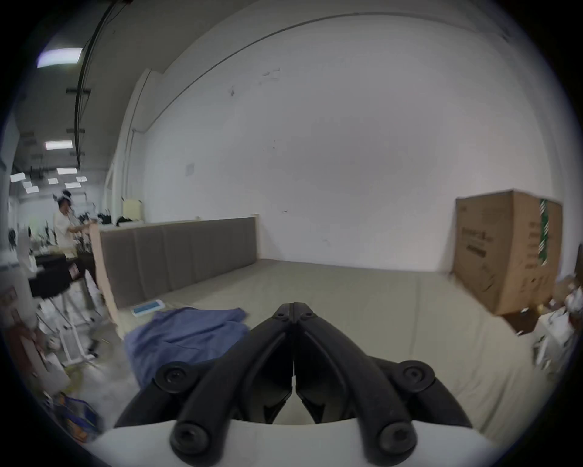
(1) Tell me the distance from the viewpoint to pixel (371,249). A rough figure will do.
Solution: 108cm.
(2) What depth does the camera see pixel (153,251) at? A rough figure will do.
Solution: 65cm.
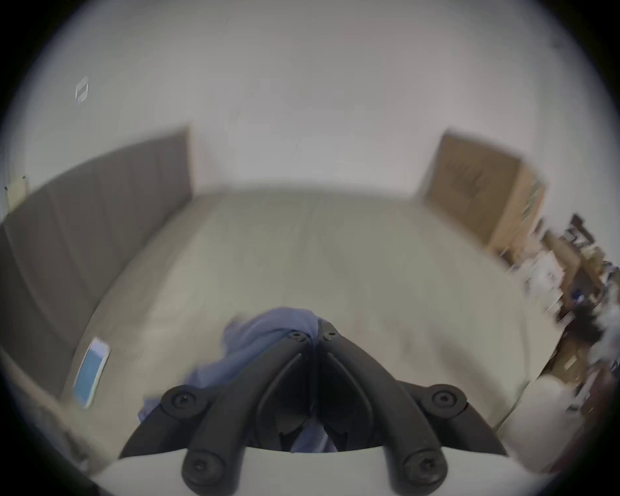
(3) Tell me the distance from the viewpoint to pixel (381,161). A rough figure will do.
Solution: 97cm.
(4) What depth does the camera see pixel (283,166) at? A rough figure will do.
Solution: 95cm.
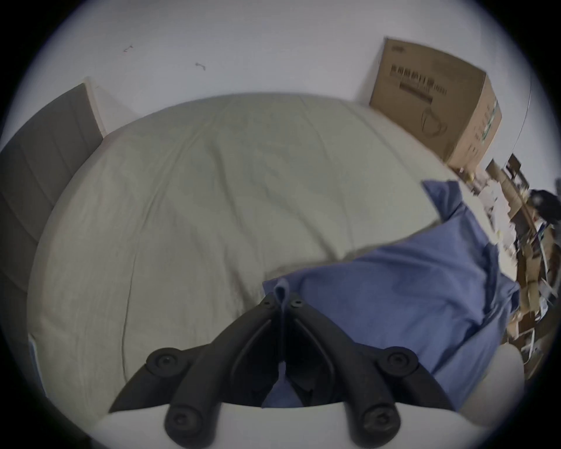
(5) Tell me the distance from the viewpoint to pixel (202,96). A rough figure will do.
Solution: 55cm.
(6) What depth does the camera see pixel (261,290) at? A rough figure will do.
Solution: 14cm.
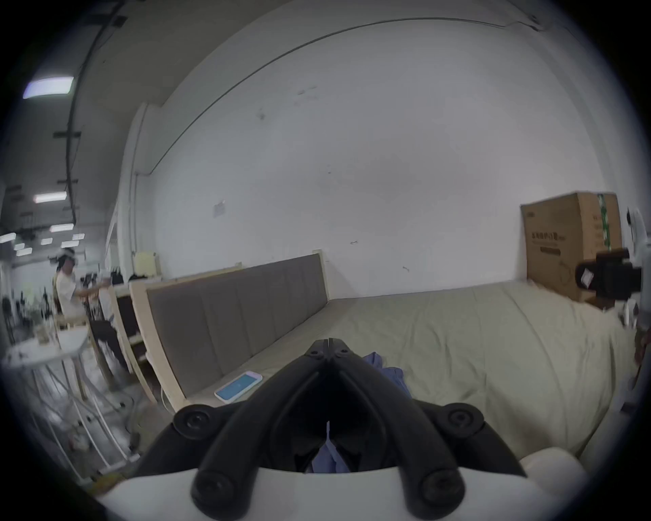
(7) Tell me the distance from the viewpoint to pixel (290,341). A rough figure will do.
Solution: 80cm.
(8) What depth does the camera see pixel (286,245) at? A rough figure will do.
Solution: 156cm.
